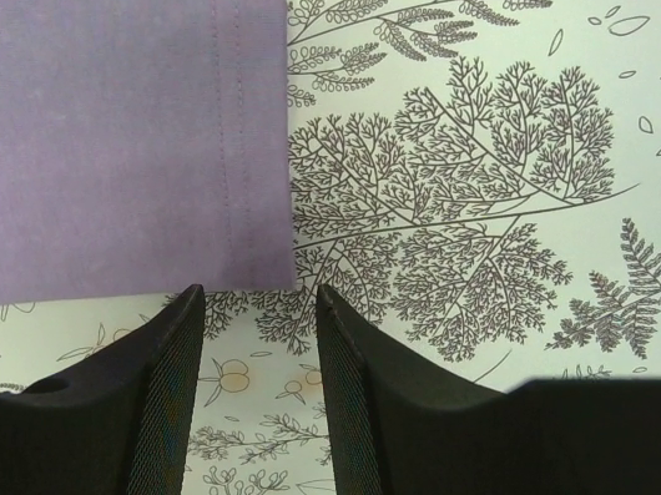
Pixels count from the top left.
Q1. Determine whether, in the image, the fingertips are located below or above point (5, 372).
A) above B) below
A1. A

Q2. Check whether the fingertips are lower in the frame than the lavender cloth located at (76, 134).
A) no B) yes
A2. B

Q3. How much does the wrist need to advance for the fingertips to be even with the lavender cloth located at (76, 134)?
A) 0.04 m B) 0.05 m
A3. A

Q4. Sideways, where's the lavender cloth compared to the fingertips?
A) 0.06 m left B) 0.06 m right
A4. A

